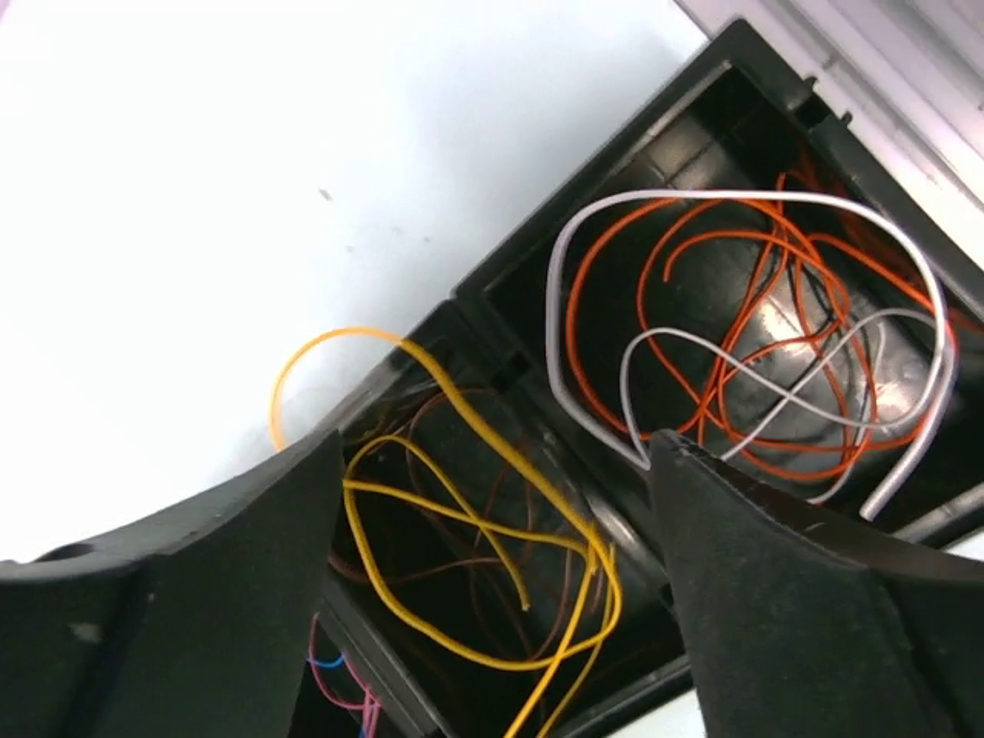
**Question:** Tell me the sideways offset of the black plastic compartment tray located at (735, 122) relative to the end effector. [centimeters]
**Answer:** 8.5 cm to the right

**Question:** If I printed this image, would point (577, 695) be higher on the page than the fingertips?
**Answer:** no

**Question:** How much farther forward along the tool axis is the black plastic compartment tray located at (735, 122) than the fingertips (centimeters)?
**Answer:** 11.2 cm

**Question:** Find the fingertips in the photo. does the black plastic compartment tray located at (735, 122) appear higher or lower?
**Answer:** higher

